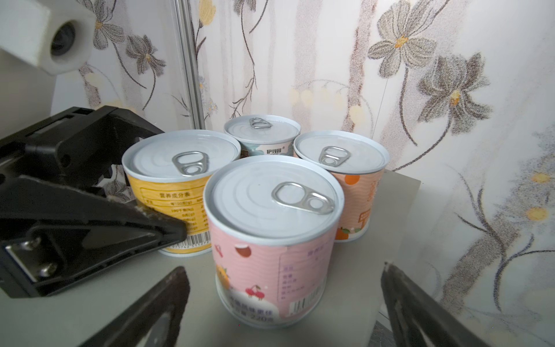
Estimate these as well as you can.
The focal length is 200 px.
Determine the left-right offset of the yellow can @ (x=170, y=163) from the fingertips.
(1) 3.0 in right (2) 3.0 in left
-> 2
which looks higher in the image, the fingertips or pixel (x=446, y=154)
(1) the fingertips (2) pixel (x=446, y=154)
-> 2
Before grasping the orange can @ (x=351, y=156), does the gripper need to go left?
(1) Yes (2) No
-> 2
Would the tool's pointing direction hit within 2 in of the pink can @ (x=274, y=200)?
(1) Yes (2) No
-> 1
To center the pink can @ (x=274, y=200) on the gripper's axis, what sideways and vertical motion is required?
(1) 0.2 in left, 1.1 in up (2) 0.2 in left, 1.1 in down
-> 1
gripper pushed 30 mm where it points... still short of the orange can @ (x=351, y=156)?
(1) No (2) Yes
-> 2
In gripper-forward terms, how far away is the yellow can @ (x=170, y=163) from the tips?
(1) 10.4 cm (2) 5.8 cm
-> 2
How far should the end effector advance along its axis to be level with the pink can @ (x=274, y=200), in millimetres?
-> 21 mm.
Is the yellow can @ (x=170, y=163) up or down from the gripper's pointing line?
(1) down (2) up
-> 2
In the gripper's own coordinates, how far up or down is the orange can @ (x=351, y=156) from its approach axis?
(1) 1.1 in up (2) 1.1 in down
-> 1
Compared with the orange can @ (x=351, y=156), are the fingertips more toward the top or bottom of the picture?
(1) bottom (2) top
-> 1
